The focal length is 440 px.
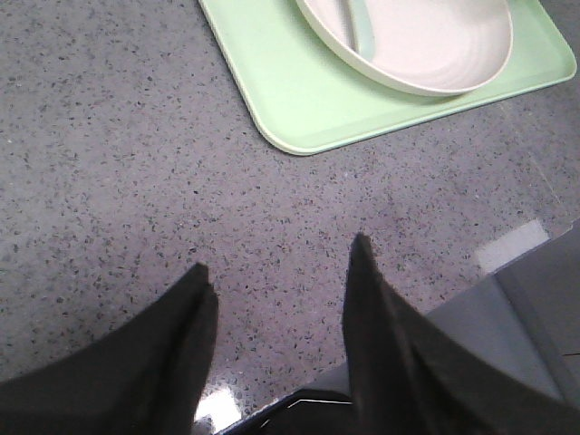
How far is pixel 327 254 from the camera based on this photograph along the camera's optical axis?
294 mm

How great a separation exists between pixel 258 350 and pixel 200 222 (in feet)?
0.273

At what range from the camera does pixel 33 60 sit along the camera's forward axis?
0.907 ft

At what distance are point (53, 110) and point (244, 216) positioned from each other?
0.130 m

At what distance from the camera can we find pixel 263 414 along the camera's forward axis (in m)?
0.244

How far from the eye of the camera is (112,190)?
0.863 ft

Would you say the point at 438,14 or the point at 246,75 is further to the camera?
the point at 438,14

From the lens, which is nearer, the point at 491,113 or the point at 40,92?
the point at 40,92

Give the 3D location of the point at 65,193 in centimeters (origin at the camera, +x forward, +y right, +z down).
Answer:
(25.3, -12.7, -0.2)

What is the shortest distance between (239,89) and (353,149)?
96mm

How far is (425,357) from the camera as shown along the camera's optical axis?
0.076 m

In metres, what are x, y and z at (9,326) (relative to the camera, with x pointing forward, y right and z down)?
(0.220, -0.138, 0.064)

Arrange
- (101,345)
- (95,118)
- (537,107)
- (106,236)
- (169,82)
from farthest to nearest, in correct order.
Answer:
(537,107) > (169,82) > (95,118) > (106,236) > (101,345)

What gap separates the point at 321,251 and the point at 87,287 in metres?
0.140

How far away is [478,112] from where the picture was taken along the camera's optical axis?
40.0cm

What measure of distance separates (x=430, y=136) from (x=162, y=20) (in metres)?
0.227

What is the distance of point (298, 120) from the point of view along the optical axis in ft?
1.069

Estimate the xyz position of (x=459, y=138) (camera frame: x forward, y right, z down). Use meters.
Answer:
(0.379, 0.143, -0.050)

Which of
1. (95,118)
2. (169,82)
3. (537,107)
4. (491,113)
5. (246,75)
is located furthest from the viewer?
(537,107)

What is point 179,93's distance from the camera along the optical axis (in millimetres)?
303

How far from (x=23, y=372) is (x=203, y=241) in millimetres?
110

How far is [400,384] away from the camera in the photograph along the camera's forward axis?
0.082 m
